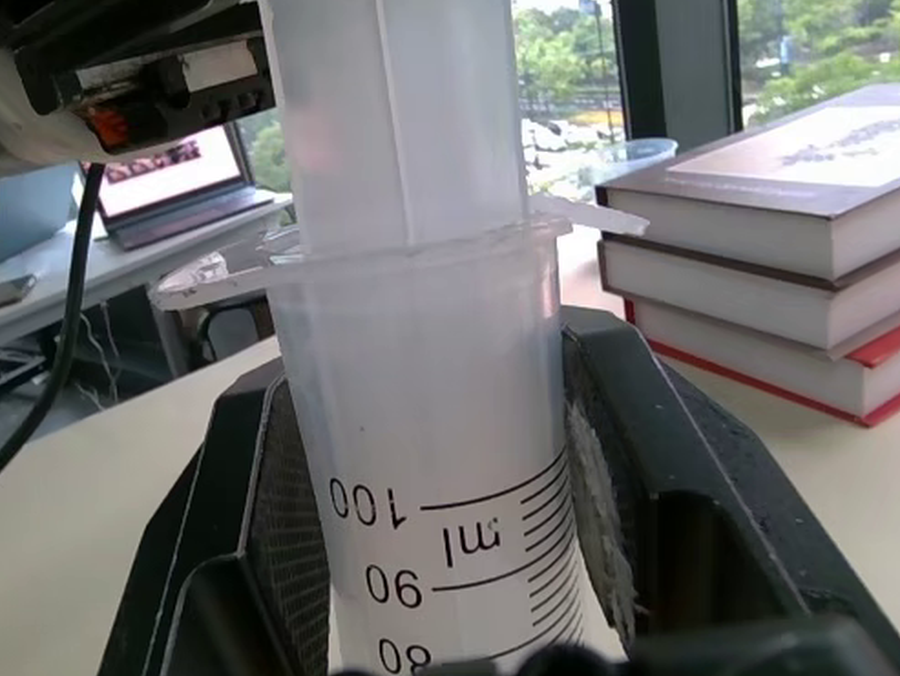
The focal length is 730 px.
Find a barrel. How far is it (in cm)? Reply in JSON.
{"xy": [428, 419], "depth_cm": 7.6}
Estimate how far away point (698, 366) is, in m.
0.447
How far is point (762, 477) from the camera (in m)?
0.063
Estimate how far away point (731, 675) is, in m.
0.053
